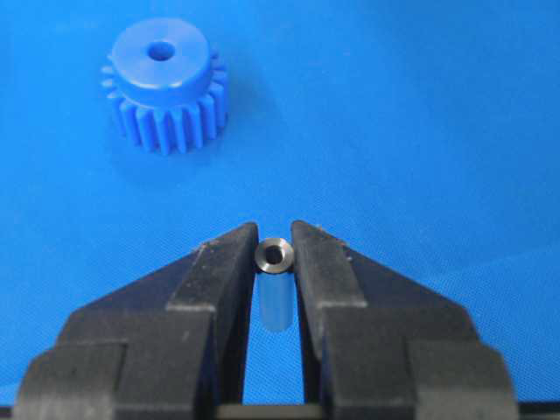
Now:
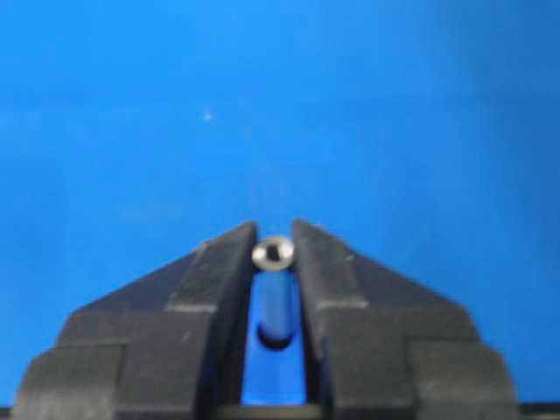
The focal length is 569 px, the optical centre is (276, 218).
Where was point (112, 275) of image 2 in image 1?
[54, 67]
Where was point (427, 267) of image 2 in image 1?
[288, 47]
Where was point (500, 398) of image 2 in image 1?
on the gripper
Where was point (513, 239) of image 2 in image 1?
[352, 28]
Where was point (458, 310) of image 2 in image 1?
on the gripper
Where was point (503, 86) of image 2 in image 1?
out of view
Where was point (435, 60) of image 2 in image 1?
out of view
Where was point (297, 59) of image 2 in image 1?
out of view
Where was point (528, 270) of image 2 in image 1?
[363, 45]
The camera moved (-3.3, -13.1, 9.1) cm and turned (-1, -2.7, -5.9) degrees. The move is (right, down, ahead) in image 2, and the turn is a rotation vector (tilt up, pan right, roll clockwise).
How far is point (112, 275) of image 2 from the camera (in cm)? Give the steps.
Same point in image 1: (54, 67)
Lens distortion: small
Without the rotation = (54, 67) rotated by (1, 2.7, 5.9) degrees = (100, 38)
Disparity in y = 38 - 275 = -237 px
Pixels from centre = 38 - 218 = -180 px
Depth = (focal length · move down - pixels from centre · move ahead) / disparity = (569 · (-13.1) - (-180) · 9.1) / (-237) = (-7453.9 - (-1638)) / (-237) = -5815.9 / (-237) = 24.5 cm
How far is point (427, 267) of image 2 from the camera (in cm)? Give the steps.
Same point in image 1: (288, 47)
Lens distortion: small
Without the rotation = (288, 47) rotated by (1, 2.7, 5.9) degrees = (333, 39)
Disparity in y = 39 - 267 = -228 px
Pixels from centre = 39 - 218 = -179 px
Depth = (focal length · move down - pixels from centre · move ahead) / disparity = (569 · (-13.1) - (-179) · 9.1) / (-228) = (-7453.9 - (-1628.9)) / (-228) = -5825 / (-228) = 25.5 cm
